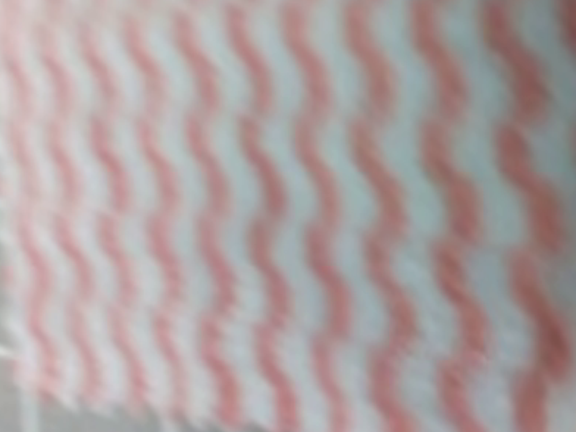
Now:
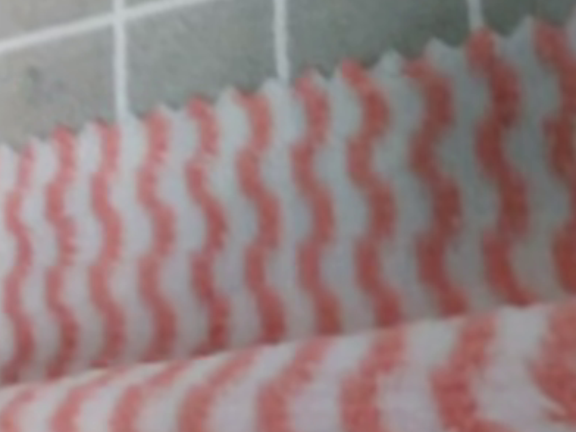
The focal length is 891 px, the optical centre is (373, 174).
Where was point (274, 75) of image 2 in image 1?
out of view
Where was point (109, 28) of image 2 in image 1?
out of view
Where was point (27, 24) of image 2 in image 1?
out of view
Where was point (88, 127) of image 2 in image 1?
out of view
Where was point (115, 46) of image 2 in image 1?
out of view
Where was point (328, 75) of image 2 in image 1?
out of view
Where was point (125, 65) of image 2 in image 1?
out of view
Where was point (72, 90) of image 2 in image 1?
out of view
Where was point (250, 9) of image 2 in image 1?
out of view
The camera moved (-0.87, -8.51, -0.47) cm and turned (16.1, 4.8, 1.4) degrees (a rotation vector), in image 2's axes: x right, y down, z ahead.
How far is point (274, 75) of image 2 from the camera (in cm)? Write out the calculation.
Same point in image 1: out of view, so can't triangulate
Estimated depth ≈ 20.7 cm
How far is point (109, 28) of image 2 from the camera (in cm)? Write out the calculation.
Same point in image 1: out of view, so can't triangulate
Estimated depth ≈ 23.1 cm
